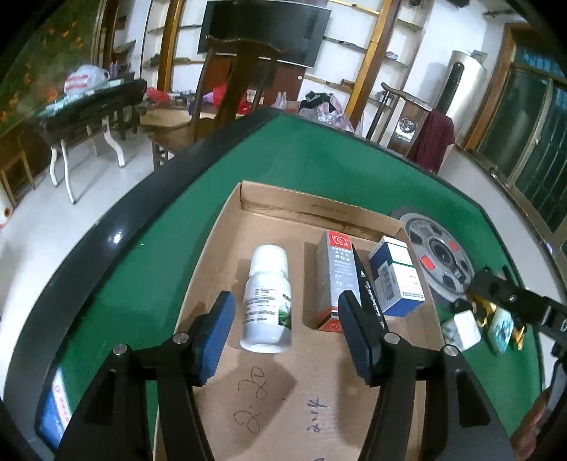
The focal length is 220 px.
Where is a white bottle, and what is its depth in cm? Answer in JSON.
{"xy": [266, 327], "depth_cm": 12.4}
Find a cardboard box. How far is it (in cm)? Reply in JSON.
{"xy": [257, 405], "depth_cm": 11.0}
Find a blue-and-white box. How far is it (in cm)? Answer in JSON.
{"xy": [394, 274], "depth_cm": 17.7}
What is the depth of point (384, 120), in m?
1.483
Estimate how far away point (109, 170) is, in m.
1.229
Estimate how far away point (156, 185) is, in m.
0.223
